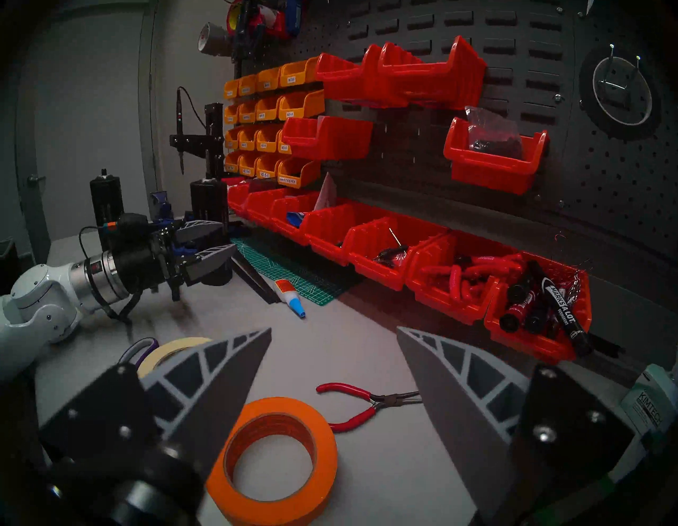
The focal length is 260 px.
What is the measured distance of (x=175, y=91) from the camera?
60.76 inches

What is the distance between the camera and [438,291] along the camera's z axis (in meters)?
0.315

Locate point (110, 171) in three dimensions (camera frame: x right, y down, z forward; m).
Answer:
(-1.748, -0.696, 1.727)

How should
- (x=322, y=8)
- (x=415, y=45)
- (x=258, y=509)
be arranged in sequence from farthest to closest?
(x=322, y=8) > (x=415, y=45) > (x=258, y=509)

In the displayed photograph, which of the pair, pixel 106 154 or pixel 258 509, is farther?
pixel 106 154

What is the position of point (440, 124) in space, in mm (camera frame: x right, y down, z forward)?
(185, -240, 427)

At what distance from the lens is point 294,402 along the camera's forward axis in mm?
244

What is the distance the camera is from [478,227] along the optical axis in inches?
17.35

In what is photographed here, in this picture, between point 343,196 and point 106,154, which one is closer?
point 343,196

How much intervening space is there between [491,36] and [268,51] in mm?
622

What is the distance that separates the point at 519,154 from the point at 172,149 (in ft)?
7.306

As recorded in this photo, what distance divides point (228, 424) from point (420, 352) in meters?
0.077

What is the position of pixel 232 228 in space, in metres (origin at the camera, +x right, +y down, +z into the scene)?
(-0.293, -0.093, 0.724)

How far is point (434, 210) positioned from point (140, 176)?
2.360m

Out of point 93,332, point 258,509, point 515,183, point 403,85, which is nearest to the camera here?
point 258,509

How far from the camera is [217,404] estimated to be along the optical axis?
7.8 centimetres

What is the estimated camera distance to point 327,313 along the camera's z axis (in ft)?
1.482

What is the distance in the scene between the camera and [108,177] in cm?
43.5

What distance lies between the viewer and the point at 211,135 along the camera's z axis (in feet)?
2.283

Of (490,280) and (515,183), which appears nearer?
(515,183)

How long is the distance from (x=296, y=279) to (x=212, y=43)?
721mm

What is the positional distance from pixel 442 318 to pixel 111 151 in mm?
2457

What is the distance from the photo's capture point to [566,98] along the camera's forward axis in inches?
11.23
